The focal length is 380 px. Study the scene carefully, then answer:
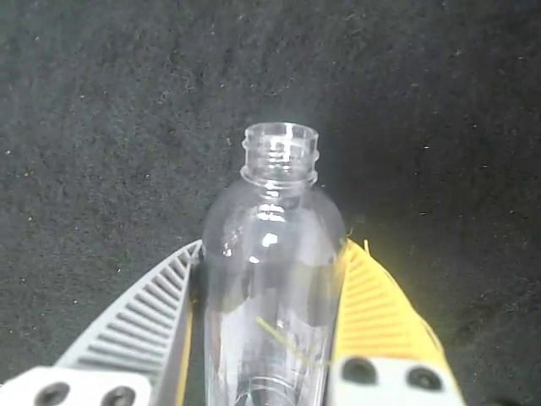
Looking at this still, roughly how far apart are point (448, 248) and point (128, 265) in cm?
14.9

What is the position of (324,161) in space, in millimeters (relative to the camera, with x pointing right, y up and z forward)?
(27, 15, 164)

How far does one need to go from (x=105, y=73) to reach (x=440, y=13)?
131 mm

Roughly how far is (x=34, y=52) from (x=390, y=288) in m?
0.161

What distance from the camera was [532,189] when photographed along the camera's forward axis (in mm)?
162

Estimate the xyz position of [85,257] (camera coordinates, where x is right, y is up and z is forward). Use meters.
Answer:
(-0.084, -0.029, 0.186)

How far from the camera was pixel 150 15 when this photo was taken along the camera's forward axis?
14.9 cm

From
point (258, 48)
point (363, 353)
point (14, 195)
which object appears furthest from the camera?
point (14, 195)

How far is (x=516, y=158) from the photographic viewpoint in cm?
15.8

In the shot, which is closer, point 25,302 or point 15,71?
point 15,71

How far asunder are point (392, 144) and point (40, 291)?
182 millimetres

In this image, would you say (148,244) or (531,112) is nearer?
(531,112)

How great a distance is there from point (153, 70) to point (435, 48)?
0.360 ft

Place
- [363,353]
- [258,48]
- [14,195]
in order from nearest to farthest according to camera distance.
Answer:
[363,353]
[258,48]
[14,195]

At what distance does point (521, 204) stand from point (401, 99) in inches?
2.76

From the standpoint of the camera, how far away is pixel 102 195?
0.574 feet

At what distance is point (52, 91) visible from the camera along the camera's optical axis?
0.161 metres

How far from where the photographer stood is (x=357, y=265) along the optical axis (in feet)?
0.372

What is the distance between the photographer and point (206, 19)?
5.81 inches

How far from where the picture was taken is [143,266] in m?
0.186

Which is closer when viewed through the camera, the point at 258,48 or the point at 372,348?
the point at 372,348

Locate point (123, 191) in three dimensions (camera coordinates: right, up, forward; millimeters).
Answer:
(-62, 3, 174)

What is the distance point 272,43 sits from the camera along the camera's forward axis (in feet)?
0.489
